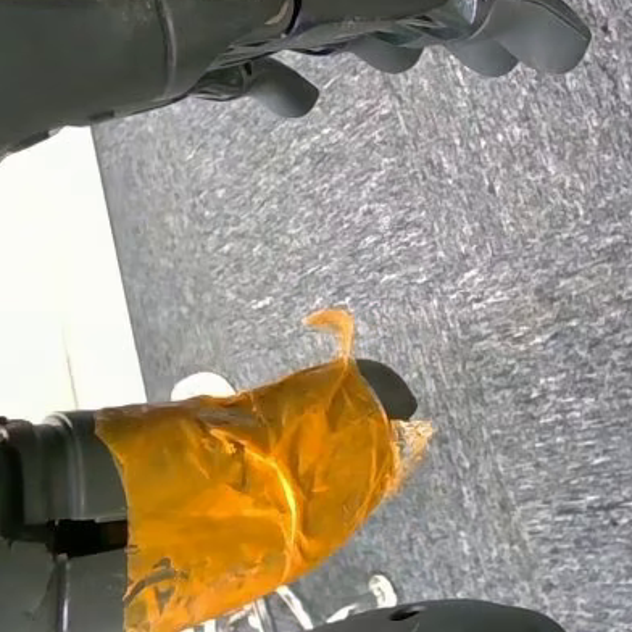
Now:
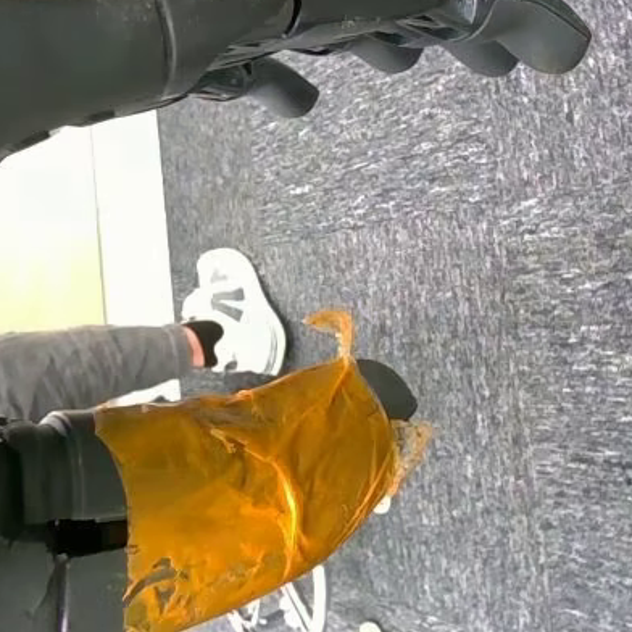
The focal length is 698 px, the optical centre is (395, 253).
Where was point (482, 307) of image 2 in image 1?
[447, 380]
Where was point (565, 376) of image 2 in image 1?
[535, 431]
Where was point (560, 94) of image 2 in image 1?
[479, 170]
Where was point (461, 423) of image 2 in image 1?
[449, 499]
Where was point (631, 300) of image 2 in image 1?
[578, 345]
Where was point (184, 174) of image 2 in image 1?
[150, 310]
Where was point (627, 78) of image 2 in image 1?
[533, 145]
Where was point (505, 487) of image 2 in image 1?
[502, 556]
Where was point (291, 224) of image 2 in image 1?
[258, 338]
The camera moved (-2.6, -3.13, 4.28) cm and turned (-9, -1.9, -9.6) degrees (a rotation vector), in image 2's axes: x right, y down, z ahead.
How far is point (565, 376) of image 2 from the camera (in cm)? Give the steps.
In image 1: (535, 431)
Lens distortion: small
With the camera's turn undone = (535, 431) rotated by (9, 1.9, 9.6) degrees = (533, 341)
Parallax in y = 341 − 376 = -35 px
Pixels from centre = 341 − 253 = 88 px
Depth = (focal length × move down − pixels from centre × move ahead) ÷ parallax = (698 × (-3.13) − 88 × 4.28) ÷ (-35) = (-2184.74 − 376.64) ÷ (-35) = -2561.38 ÷ (-35) = 73.2 cm
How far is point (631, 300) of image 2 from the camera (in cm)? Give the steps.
In image 1: (578, 345)
Lens distortion: small
With the camera's turn undone = (578, 345) rotated by (9, 1.9, 9.6) degrees = (592, 267)
Parallax in x = 592 − 631 = -39 px
Pixels from centre = 592 − 395 = 197 px
Depth = (focal length × move right − pixels from centre × move ahead) ÷ parallax = (698 × (-2.6) − 197 × 4.28) ÷ (-39) = (-1814.8 − 843.16) ÷ (-39) = -2657.96 ÷ (-39) = 68.2 cm
